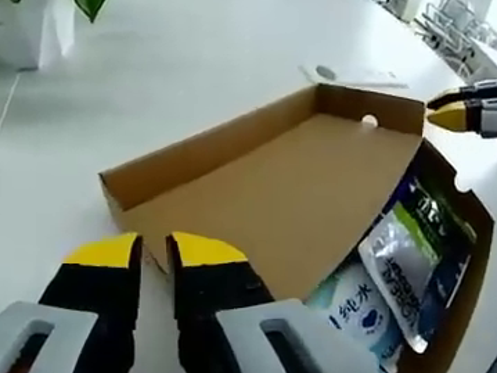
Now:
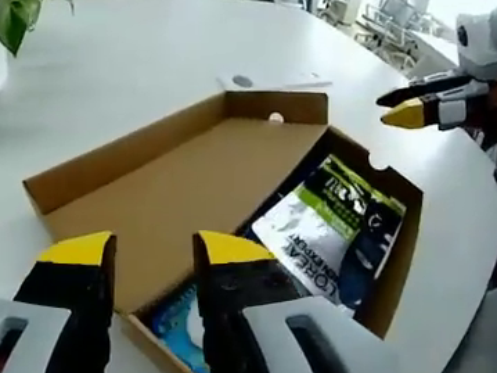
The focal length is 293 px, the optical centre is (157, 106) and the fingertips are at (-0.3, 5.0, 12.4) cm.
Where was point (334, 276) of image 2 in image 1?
[417, 305]
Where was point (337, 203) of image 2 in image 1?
[426, 225]
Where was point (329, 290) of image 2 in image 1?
[411, 320]
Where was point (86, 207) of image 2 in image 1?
[168, 205]
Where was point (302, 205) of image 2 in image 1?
[399, 226]
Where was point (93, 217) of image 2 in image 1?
[175, 216]
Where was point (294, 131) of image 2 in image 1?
[388, 138]
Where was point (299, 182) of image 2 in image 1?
[397, 199]
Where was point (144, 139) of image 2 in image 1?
[235, 132]
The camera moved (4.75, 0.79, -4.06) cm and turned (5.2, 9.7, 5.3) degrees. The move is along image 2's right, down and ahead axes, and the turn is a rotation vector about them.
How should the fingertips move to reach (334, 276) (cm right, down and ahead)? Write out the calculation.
Same point in image 1: (417, 305)
Lens distortion: too large to triangulate
Depth ≈ 16.9 cm
Right of the camera ≈ 13.8 cm
Down from the camera ≈ 13.3 cm
Offset = (right, down, depth) − fingertips = (13.8, 13.3, 16.9) − (-0.3, 5.0, 12.4) = (14.1, 8.3, 4.5) cm
Between the fingers? no
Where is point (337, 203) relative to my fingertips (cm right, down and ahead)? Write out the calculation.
Same point in image 1: (426, 225)
Lens distortion: too large to triangulate
Depth ≈ 22.8 cm
Right of the camera ≈ 17.0 cm
Down from the camera ≈ 9.1 cm
Offset = (right, down, depth) − fingertips = (17.0, 9.1, 22.8) − (-0.3, 5.0, 12.4) = (17.3, 4.1, 10.4) cm
Between the fingers? no
